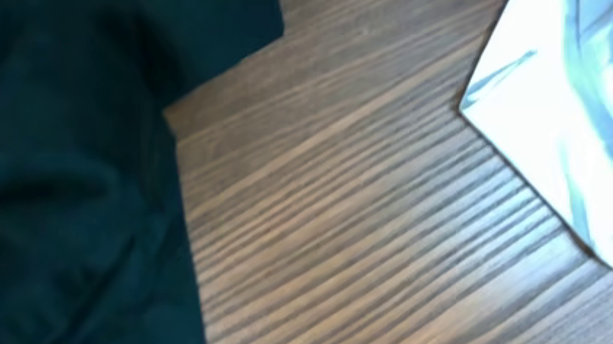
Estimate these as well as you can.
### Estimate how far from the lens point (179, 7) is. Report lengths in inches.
That's 7.3 inches.

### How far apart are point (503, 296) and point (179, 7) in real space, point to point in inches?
Somewhere around 7.8 inches.

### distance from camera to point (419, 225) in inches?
8.5 inches, roughly.

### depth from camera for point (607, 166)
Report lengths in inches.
Approximately 9.0 inches.

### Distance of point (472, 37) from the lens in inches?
8.3 inches, roughly.

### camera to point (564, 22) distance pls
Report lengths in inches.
That's 8.4 inches.

